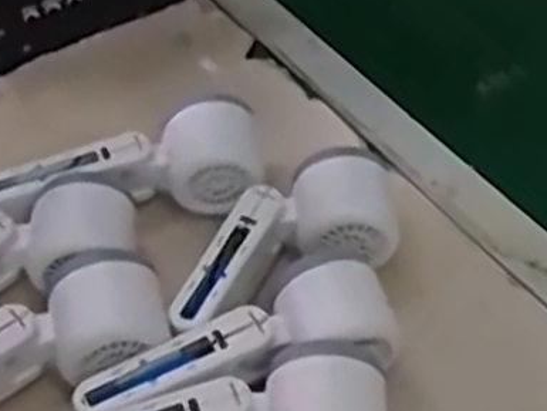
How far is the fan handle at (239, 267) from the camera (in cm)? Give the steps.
Endpoints: (273, 187), (180, 332)
Physical span ≈ 9.6 cm
Span in the image = √((273 − 180)² + (332 − 187)²) = 172 px
Focal length ≈ 970 px
Distance = focal length × physical span ÷ span in the image = 970 × 9.6 ÷ 172 = 54.1 cm
